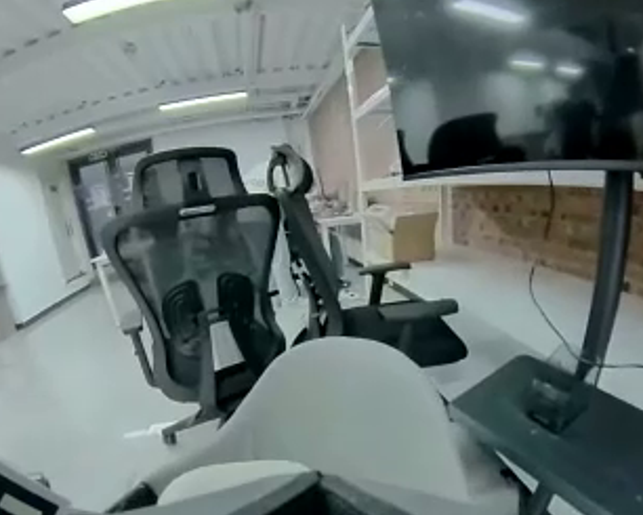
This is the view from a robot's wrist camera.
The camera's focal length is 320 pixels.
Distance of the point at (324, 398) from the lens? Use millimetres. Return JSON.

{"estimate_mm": 394}

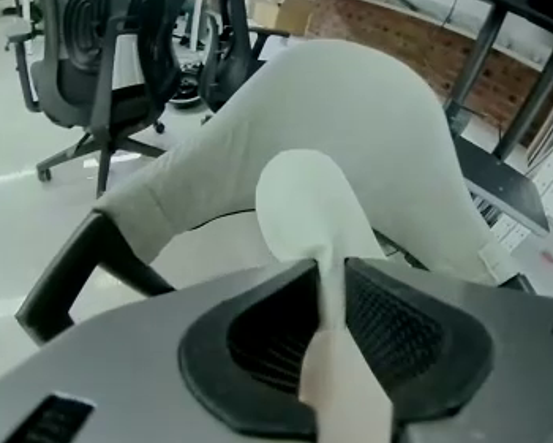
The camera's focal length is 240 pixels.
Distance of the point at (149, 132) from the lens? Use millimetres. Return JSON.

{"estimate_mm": 1211}

